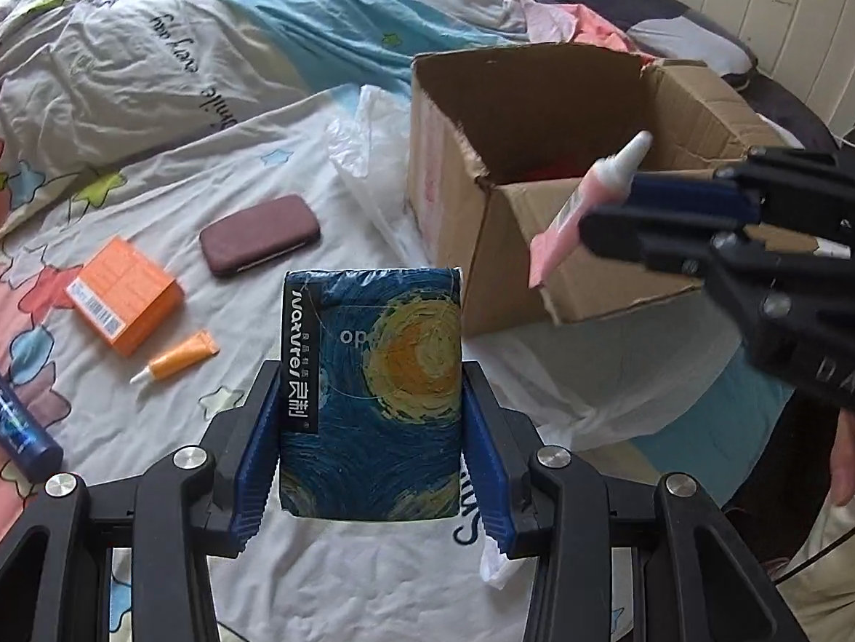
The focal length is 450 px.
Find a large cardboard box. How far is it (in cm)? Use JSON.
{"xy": [494, 114], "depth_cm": 37.0}
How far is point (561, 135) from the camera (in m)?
0.399
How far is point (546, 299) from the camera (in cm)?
17.9
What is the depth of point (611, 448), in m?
0.268
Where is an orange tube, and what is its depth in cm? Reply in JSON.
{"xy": [198, 347], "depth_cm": 32.3}
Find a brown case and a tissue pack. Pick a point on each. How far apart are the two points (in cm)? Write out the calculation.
Brown case: pixel (271, 229), depth: about 39.1 cm
Tissue pack: pixel (368, 406), depth: about 9.9 cm
Offset across the image: about 10.6 cm
Depth offset = 39.1 - 9.9 = 29.2 cm
Distance = sqrt(offset across the image^2 + depth offset^2) = sqrt(10.6^2 + 29.2^2) = 31.1 cm
